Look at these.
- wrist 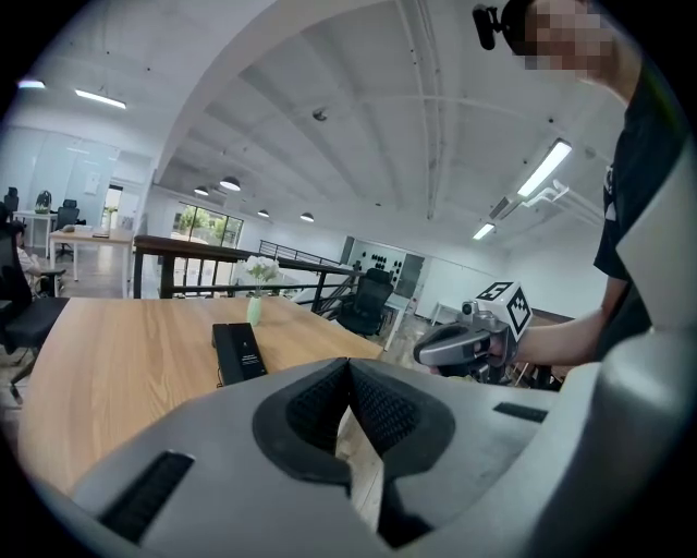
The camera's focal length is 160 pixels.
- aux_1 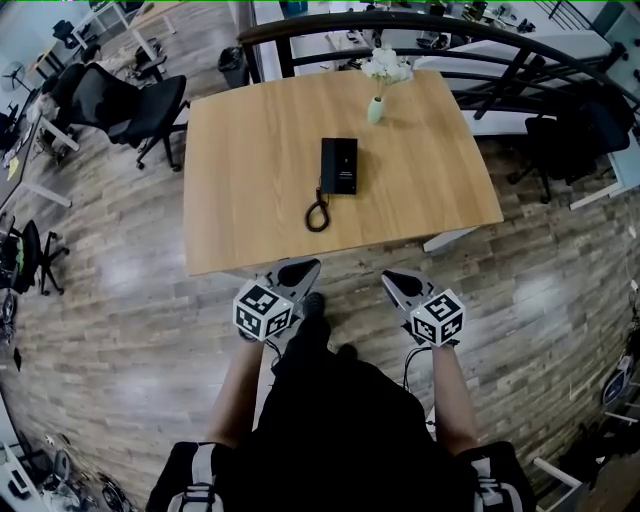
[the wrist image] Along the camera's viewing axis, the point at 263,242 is 648.5 cm out.
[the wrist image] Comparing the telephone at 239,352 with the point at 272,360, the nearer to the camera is the telephone at 239,352.
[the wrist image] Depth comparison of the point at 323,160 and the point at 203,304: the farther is the point at 323,160.
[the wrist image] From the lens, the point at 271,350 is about 53.5 cm away.
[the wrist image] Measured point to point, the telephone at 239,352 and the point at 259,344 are 16.7 cm apart.
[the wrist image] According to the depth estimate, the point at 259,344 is 54.0 cm from the camera.
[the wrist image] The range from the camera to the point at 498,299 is 19.2 cm.
